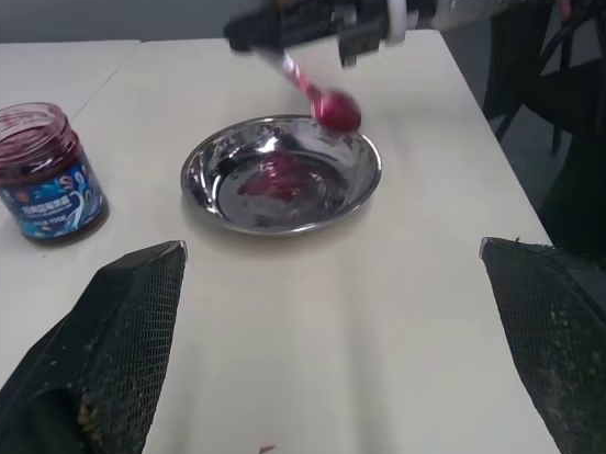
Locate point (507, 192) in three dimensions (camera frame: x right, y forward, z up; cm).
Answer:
(14.7, 31.0, 2.5)

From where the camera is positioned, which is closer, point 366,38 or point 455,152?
point 366,38

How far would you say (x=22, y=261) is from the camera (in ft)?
0.917

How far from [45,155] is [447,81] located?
0.375 metres

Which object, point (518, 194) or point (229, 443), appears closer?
point (229, 443)

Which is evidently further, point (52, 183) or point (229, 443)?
point (52, 183)

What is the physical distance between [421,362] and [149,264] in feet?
0.555

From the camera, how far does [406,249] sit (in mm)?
272

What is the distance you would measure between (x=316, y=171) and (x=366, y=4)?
0.118 m

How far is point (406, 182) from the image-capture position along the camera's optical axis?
322 mm

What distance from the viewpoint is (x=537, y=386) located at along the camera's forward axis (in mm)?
80

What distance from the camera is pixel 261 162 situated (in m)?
0.333

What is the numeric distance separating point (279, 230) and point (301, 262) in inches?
0.97

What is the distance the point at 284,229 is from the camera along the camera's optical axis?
260mm

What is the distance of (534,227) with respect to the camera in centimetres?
28.3

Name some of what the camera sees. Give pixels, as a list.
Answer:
- spoon (317,89)

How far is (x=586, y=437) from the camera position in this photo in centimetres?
6.8

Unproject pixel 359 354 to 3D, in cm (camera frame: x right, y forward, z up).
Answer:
(2.8, 21.9, -6.5)
